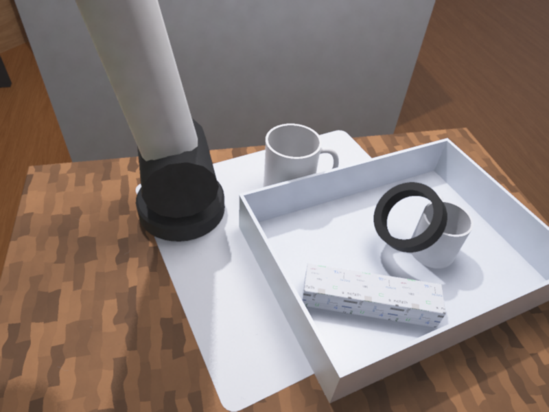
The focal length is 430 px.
Where along the depth axis is the box at (373, 295), counting from the camera? Roughly is fine. Tell me briefly.
Answer:
579 millimeters.
If I drew a straight line from the mug at (446, 242) to the box at (373, 295), how long would it be? Roughly is fine. Tell me briefly.
Answer:
I get 139 millimeters.
Distance from the spot at (36, 104) to the spot at (516, 354)? Roughly is fine. Tell me briefly.
Answer:
~2561 millimeters
Tell me the distance between the camera and the mug at (446, 242). Roughly is fine. Tell me briefly.
Answer:
Depth: 622 millimeters.
